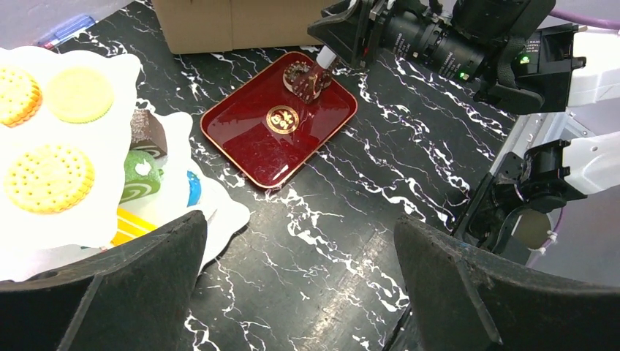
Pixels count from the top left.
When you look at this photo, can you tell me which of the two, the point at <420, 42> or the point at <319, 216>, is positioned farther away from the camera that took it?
The point at <319, 216>.
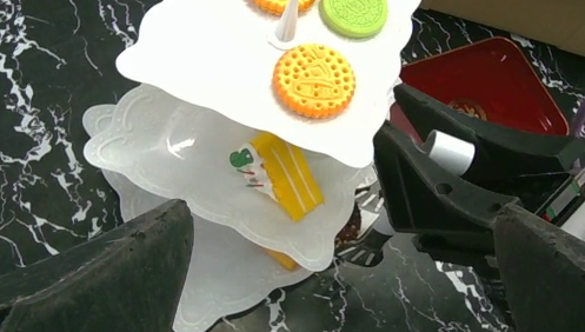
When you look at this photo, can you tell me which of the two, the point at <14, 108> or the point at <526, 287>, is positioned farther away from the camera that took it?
The point at <14, 108>.
